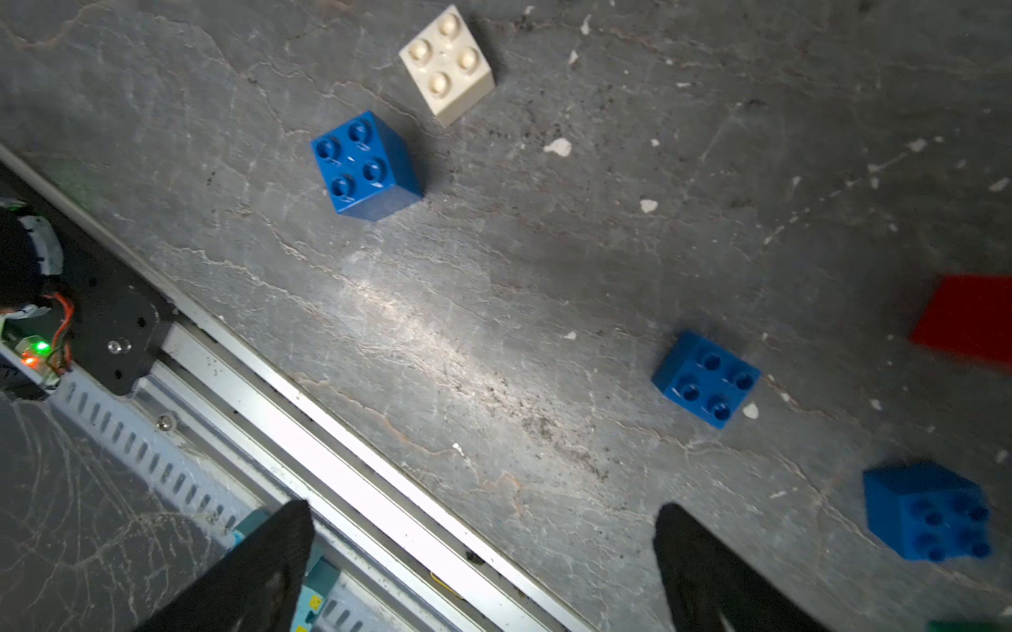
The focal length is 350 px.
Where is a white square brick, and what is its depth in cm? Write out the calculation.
Pixel: (444, 60)
Edge pixels: (417, 84), (478, 48)
Size in the image = √((478 − 417)² + (84 − 48)²) = 71 px
Real size ≈ 3.1 cm
Depth = focal length × real size / size in the image = 350 × 3.1 / 71 = 15.3 cm
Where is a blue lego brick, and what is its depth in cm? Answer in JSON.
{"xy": [370, 180], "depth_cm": 15.0}
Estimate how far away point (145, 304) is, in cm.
21.2
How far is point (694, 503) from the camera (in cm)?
19.3
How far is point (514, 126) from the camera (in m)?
0.178
